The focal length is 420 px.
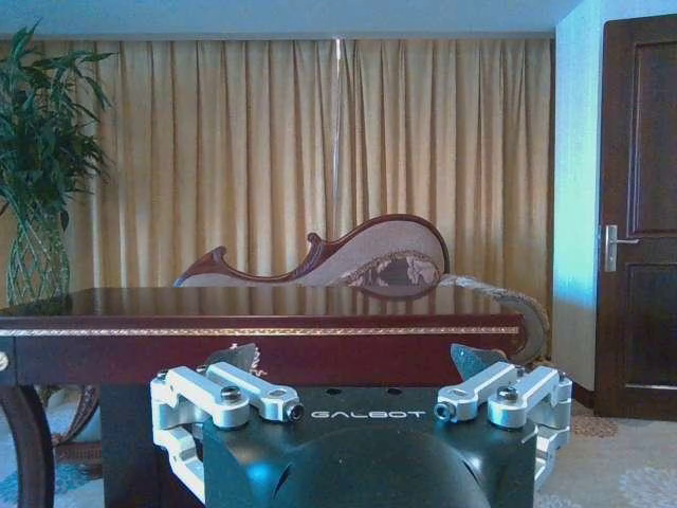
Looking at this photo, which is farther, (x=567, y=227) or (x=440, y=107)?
(x=440, y=107)

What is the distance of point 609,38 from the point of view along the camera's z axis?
201.2 centimetres

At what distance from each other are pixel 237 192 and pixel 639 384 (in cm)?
265.6

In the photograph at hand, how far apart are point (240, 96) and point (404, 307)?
2490 mm

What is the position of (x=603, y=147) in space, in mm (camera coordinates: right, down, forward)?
(1365, -555, 2082)

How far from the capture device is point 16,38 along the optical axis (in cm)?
212.0

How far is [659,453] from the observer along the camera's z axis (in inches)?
69.35

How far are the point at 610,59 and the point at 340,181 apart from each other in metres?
1.68

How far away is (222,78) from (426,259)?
6.427 feet

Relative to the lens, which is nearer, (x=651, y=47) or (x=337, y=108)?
(x=651, y=47)

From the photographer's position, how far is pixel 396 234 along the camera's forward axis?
243.4cm

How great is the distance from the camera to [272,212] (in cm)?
299.1

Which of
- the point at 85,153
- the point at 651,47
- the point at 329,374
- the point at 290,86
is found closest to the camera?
the point at 329,374

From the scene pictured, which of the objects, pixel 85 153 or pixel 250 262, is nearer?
pixel 85 153

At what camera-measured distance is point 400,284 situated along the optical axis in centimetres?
218.4

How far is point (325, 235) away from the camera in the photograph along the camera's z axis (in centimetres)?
296.8

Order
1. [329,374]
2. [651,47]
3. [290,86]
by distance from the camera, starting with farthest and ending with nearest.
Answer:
[290,86] > [651,47] > [329,374]

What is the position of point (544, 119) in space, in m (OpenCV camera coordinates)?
(1.518, -0.998, 2.971)

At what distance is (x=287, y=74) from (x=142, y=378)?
2581 millimetres

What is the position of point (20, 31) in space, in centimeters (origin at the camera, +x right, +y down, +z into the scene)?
(-160.8, -115.9, 210.9)

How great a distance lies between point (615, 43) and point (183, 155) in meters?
2.65

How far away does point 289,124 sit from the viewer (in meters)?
2.96

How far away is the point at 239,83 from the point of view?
2941mm
